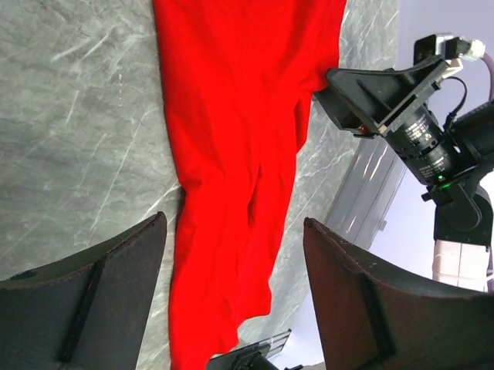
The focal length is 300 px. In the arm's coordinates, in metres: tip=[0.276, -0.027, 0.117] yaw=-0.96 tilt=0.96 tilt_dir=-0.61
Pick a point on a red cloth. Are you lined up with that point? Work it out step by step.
Red cloth: at (244, 62)
Where the gripper would land if it went straight down: (109, 156)
Error right in the image ≈ 0.131 m
Error up in the image ≈ 0.041 m
Image right, in the arm's axes = (cos(yaw), sin(yaw)) = (cos(-0.96), sin(-0.96)) = (0.574, -0.819)
Image up, in the arm's axes = (-sin(yaw), cos(yaw)) = (0.819, 0.574)
Move = error right × image right + error up × image up = 0.131 × (0.574, -0.819) + 0.041 × (0.819, 0.574) = (0.109, -0.084) m
Target = tip + move = (0.276, -0.027) + (0.109, -0.084) = (0.385, -0.111) m
Length of the move = √(0.109² + (-0.084)²) = 0.138 m
Lined up (within 0.02 m)? 0.138 ≥ 0.02, so no
